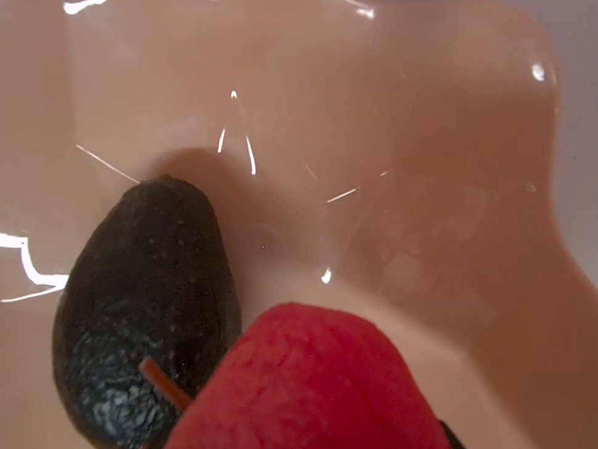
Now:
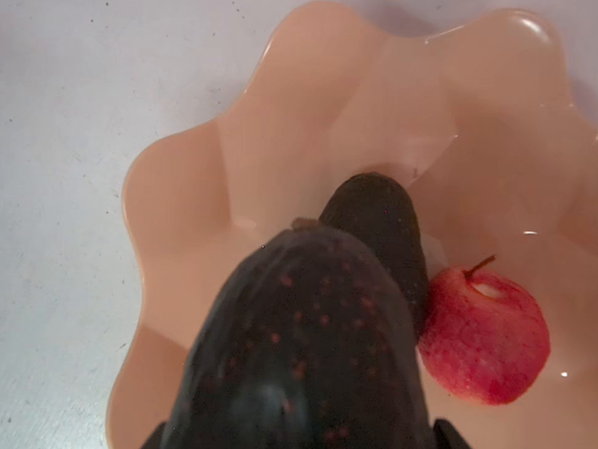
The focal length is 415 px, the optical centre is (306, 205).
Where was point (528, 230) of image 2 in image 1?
[368, 176]
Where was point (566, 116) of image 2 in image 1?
[332, 6]
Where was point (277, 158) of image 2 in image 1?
[17, 207]
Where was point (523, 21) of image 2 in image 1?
out of view
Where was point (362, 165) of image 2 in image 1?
[139, 172]
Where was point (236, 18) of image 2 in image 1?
out of view
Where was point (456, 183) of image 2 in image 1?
[261, 149]
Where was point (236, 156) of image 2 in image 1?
out of view
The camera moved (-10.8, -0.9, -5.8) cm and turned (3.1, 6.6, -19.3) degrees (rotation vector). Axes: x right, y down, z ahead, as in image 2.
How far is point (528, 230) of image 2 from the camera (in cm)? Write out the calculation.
Match in image 1: (368, 176)
Lens distortion: small
Without the rotation = (368, 176) rotated by (-3.1, -6.6, 19.3) degrees = (323, 212)
Shift in x = 323 - 528 = -205 px
Pixels from centre = 323 - 306 = 17 px
Depth = (focal length · move right - pixels from centre · move ahead) / shift = (415 · (-10.8) - 17 · (-5.8)) / (-205) = (-4482 - (-98.6)) / (-205) = -4383.4 / (-205) = 21.4 cm
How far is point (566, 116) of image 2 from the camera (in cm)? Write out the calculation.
Match in image 1: (332, 6)
Lens distortion: small, but non-square pixels can throw off triangulation
Depth by eye ≈ 18.9 cm
